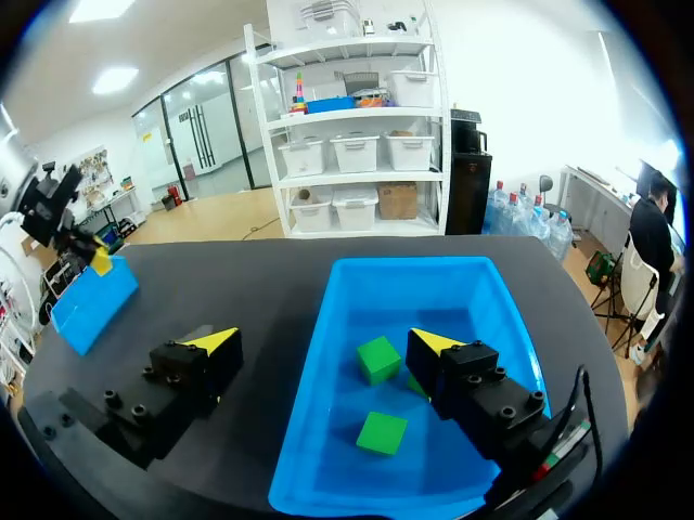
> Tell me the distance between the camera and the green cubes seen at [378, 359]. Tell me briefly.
0.18 m, roughly.
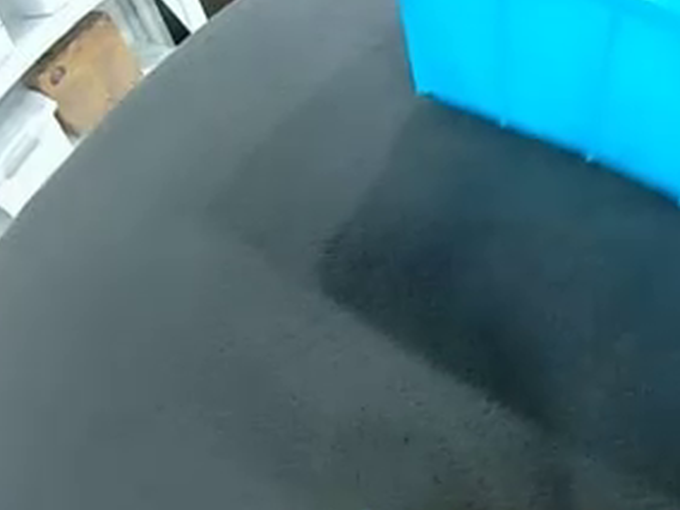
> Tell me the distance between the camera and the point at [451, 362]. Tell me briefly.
0.13 m, roughly.
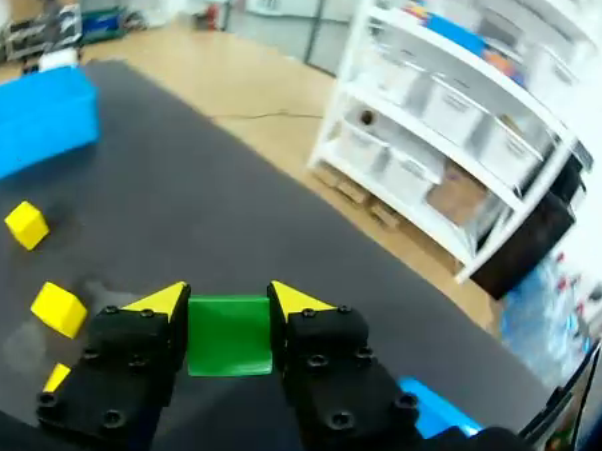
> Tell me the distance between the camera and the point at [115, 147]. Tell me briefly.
0.30 m, roughly.
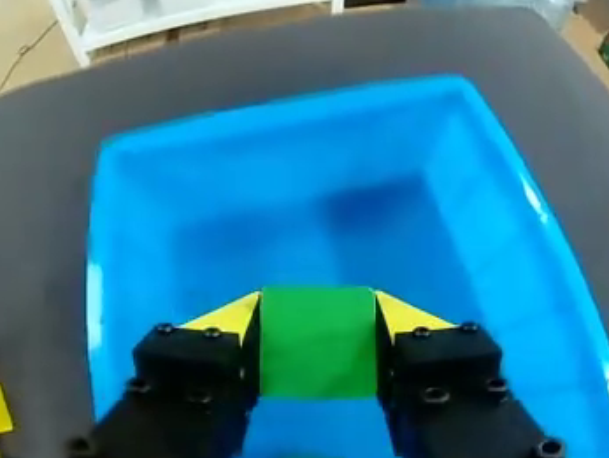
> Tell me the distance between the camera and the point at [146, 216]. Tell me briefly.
0.16 m, roughly.
